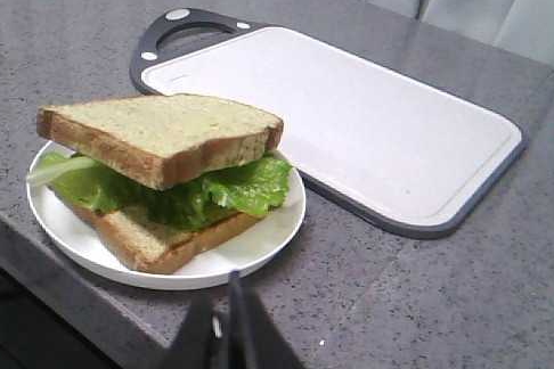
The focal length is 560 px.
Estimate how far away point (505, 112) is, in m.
0.573
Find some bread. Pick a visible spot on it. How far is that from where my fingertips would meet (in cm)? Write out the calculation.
Where the fingertips would meet: at (229, 336), depth: about 11.7 cm
Bread: at (162, 139), depth: about 31.6 cm
Forward = object depth - fingertip depth = 31.6 - 11.7 = 19.9 cm
Right of the fingertips: about -3.3 cm
Down from the fingertips: about -5.6 cm
Distance = sqrt(forward^2 + right^2 + down^2) = sqrt(19.9^2 + (-3.3)^2 + (-5.6)^2) = 20.9 cm
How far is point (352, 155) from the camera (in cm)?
45.9
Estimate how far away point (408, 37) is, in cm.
71.6
